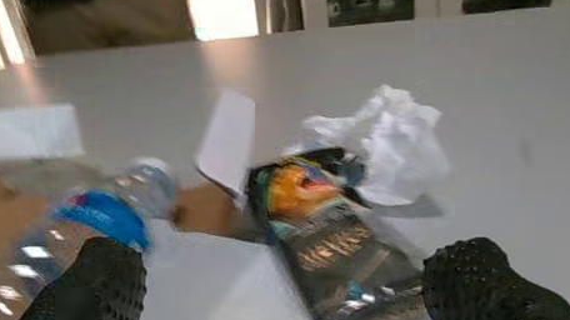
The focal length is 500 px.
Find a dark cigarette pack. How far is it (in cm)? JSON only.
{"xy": [359, 284], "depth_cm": 17.4}
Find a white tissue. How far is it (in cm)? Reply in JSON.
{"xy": [393, 130], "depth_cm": 25.7}
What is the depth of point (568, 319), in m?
0.069
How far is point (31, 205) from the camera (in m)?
0.294
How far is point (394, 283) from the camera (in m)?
0.173
